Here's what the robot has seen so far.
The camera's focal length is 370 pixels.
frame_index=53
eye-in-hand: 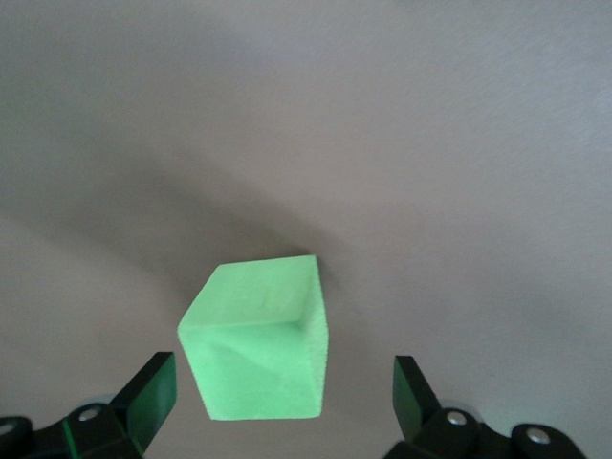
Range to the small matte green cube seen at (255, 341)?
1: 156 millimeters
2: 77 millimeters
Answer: 1
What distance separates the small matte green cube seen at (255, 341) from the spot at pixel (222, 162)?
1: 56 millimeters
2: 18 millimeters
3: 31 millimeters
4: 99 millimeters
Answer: 4
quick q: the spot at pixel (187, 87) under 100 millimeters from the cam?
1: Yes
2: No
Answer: 2
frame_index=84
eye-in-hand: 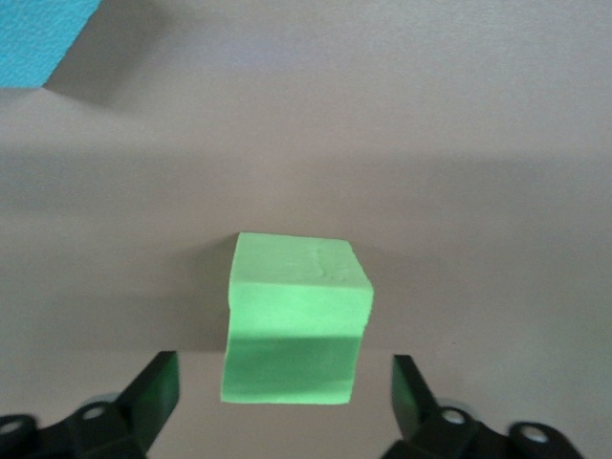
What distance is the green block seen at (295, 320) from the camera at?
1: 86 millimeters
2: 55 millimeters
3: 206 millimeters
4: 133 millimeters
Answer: 4
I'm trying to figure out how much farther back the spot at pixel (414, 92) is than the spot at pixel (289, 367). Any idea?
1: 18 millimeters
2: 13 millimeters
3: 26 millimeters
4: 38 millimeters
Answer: 4
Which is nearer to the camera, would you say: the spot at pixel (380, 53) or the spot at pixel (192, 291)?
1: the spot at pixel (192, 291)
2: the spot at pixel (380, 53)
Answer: 2
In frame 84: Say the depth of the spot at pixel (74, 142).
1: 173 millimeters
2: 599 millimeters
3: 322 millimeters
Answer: 1
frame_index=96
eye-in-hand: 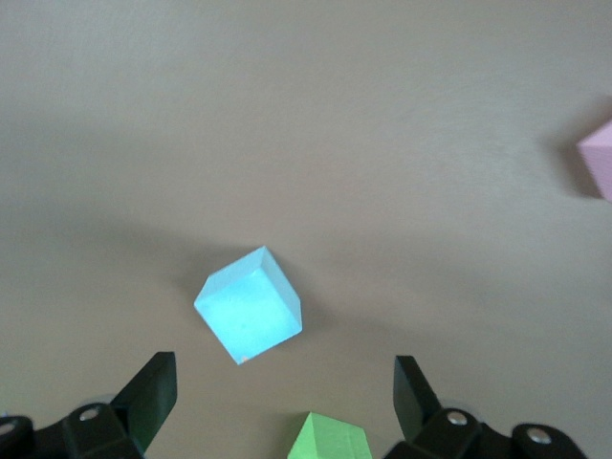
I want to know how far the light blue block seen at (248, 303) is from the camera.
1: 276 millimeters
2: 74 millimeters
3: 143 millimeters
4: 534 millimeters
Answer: 1
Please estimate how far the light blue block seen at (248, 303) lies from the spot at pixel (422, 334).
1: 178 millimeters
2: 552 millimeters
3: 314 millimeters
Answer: 1
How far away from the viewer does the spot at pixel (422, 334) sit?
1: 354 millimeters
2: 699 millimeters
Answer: 1
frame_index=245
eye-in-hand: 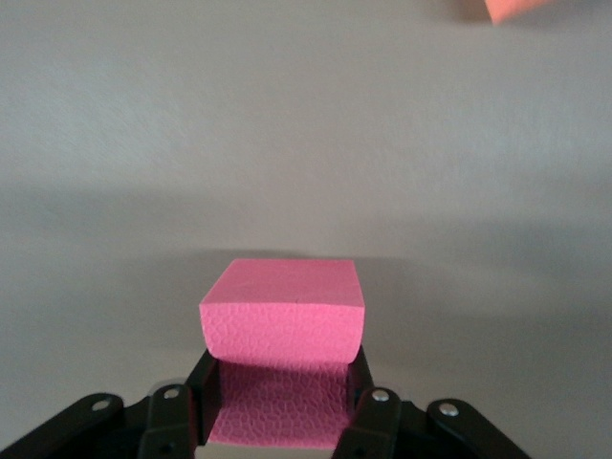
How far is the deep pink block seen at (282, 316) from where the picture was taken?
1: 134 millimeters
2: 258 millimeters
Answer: 1
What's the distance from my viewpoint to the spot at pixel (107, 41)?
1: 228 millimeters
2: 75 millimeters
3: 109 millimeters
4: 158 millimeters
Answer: 1
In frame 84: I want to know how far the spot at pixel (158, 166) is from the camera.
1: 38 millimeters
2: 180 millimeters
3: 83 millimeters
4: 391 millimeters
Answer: 2
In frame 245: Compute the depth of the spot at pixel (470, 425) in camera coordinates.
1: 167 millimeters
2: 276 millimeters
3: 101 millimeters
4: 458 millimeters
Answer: 3
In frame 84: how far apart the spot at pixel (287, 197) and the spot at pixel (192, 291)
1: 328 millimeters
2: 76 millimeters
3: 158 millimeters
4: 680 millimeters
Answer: 2
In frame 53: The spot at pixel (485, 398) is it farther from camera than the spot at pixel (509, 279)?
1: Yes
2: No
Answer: 1
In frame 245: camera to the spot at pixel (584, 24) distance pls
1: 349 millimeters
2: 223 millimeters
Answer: 2
